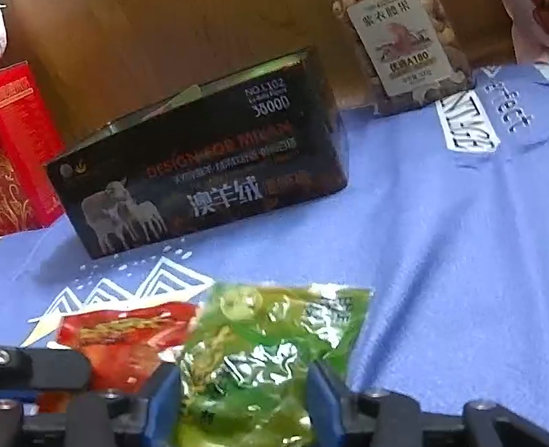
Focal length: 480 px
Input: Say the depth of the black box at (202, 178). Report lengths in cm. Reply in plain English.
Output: About 31.0cm.
